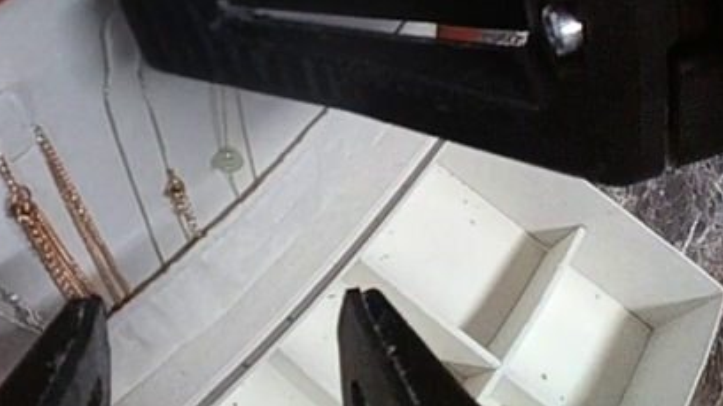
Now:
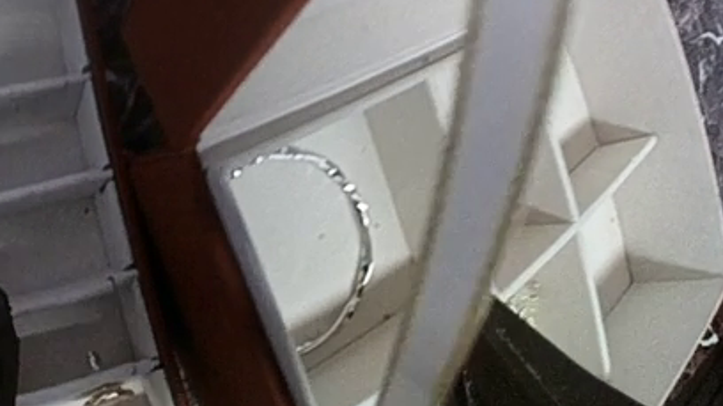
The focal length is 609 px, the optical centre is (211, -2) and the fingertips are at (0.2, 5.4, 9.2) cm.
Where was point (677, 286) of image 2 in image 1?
[686, 319]
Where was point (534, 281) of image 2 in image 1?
out of view
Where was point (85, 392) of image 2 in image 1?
out of view
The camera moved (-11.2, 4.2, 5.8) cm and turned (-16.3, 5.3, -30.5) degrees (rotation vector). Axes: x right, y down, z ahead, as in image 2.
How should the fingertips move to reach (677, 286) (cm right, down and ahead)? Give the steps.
In image 1: (686, 319)
Lens distortion: too large to triangulate
Estimated depth ~ 21.2 cm
Right of the camera ~ 22.7 cm
Down from the camera ~ 14.0 cm
From the fingertips = (right, down, depth) - fingertips = (22.7, 14.0, 21.2) - (0.2, 5.4, 9.2) = (22.5, 8.6, 12.0) cm
Would the fingertips close on that exact spot? no
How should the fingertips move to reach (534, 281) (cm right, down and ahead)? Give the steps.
In image 1: out of view, so can't triangulate
Estimated depth ~ 20.1 cm
Right of the camera ~ 12.8 cm
Down from the camera ~ 11.2 cm
From the fingertips = (right, down, depth) - fingertips = (12.8, 11.2, 20.1) - (0.2, 5.4, 9.2) = (12.6, 5.8, 10.9) cm
Would the fingertips close on that exact spot? no
